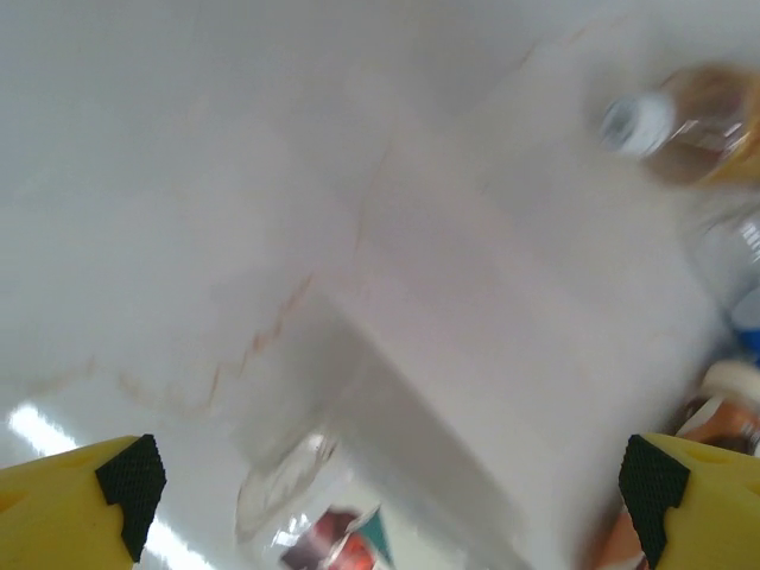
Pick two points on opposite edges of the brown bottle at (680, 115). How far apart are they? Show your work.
Physical size: about 6.2 cm
Opposite edges: (680, 70), (680, 184)
Size in the image = 184 - 70 = 114 px
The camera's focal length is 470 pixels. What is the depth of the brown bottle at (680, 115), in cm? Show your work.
Distance = focal length * physical size / size in the image = 470 * 6.2 / 114 = 25.6 cm
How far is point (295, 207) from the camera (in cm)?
22.4
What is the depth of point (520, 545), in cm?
25.3
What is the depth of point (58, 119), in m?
0.20
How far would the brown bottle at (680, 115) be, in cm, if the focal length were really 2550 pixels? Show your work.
Distance = focal length * physical size / size in the image = 2550 * 6.2 / 114 = 138.7 cm
